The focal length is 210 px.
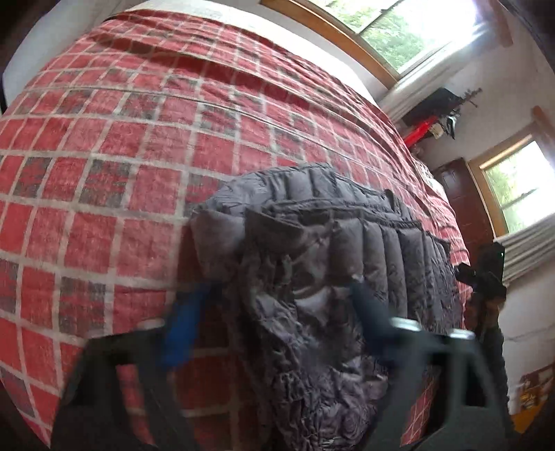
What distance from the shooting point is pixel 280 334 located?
0.12 metres

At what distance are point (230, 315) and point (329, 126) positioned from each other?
350mm

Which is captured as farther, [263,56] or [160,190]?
[263,56]

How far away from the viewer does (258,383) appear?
0.382 feet

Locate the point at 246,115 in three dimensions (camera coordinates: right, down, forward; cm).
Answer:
(-3.8, -14.5, 24.0)

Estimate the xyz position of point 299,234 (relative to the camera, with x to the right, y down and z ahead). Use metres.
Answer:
(0.015, 0.003, 0.138)

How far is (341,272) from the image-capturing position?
0.16 meters

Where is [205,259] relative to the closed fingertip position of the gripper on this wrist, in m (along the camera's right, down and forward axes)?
(-0.047, -0.016, 0.004)

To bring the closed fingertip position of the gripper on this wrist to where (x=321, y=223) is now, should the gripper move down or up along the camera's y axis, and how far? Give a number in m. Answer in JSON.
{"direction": "up", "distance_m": 0.040}

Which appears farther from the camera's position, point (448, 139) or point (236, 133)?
point (448, 139)

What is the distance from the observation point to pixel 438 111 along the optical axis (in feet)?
5.34

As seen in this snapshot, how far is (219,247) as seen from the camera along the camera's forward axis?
132 mm

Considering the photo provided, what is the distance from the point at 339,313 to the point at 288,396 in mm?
70

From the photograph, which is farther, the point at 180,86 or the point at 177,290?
the point at 180,86

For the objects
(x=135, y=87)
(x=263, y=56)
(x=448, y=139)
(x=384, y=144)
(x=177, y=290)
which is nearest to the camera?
(x=177, y=290)

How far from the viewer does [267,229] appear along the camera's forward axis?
0.440 ft

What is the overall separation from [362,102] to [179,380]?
0.77m

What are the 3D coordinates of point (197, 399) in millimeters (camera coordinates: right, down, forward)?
(-57, 121, 110)

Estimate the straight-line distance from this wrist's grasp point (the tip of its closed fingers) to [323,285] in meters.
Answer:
0.04

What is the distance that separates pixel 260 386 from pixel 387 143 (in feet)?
1.90

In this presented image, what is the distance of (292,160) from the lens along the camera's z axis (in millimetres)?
252

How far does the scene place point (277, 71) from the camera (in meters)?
0.34

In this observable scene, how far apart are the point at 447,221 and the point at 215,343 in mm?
870

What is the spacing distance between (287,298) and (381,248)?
112 millimetres

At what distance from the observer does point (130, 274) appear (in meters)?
0.12

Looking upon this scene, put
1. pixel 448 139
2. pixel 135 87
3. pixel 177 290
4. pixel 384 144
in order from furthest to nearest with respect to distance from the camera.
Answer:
pixel 448 139, pixel 384 144, pixel 135 87, pixel 177 290

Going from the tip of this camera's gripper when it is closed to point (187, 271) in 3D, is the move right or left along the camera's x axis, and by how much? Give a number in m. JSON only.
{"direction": "left", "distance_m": 0.066}
